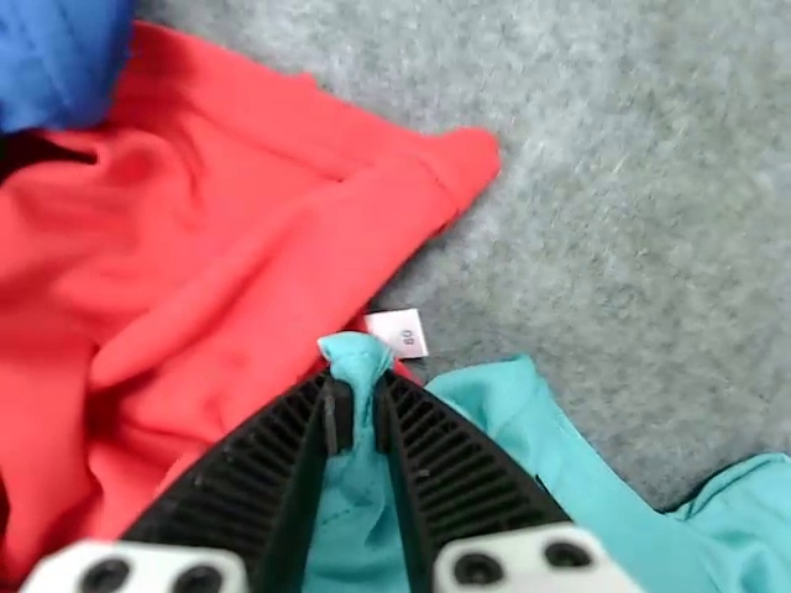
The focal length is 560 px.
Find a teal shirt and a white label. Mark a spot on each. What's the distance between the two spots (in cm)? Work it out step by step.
Teal shirt: at (582, 482), depth: about 15.7 cm
White label: at (397, 332), depth: about 16.4 cm
Gap across the image: about 6.5 cm
Depth gap = 16.4 - 15.7 = 0.7 cm
Total distance = sqrt(gap across the image^2 + depth gap^2) = sqrt(6.5^2 + 0.7^2) = 6.5 cm
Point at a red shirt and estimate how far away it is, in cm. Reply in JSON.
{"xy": [186, 248], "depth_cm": 14.9}
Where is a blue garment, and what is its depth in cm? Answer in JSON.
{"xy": [57, 50], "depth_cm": 10.7}
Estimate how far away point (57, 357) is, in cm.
14.0
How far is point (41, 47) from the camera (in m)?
0.106
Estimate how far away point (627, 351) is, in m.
0.169
